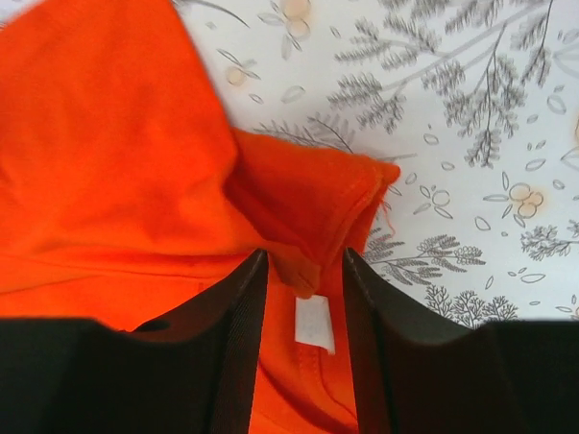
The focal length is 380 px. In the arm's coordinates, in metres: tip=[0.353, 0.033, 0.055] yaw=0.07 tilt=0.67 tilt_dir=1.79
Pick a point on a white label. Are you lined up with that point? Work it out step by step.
White label: pixel (312, 321)
Where the gripper would land if lowered vertically: (311, 236)
Offset right in the picture ≈ 0.000 m
Offset up in the picture ≈ -0.043 m
Picture right, in the arm's axes = (cos(yaw), sin(yaw)) = (cos(0.07), sin(0.07)) = (0.998, 0.070)
Picture up, in the arm's axes = (-sin(yaw), cos(yaw)) = (-0.070, 0.998)
Move = offset right × picture right + offset up × picture up = 0.000 × (0.998, 0.070) + (-0.043) × (-0.070, 0.998) = (0.003, -0.043) m
Target = tip + move = (0.353, 0.033) + (0.003, -0.043) = (0.356, -0.010) m
Length of the move = √(0.003² + (-0.043)²) = 0.043 m
Lined up (within 0.02 m)? 0.043 ≥ 0.02, so no
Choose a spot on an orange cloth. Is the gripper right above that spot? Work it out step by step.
Orange cloth: pixel (135, 198)
Where the gripper would land if lowered vertically: (311, 236)
Offset right in the picture ≈ -0.090 m
Offset up in the picture ≈ 0.015 m
Picture right, in the arm's axes = (cos(yaw), sin(yaw)) = (cos(0.07), sin(0.07)) = (0.998, 0.070)
Picture up, in the arm's axes = (-sin(yaw), cos(yaw)) = (-0.070, 0.998)
Move = offset right × picture right + offset up × picture up = -0.090 × (0.998, 0.070) + 0.015 × (-0.070, 0.998) = (-0.091, 0.009) m
Target = tip + move = (0.353, 0.033) + (-0.091, 0.009) = (0.262, 0.042) m
Length of the move = √((-0.091)² + 0.009²) = 0.091 m
Lined up (within 0.02 m)? 0.091 ≥ 0.02, so no
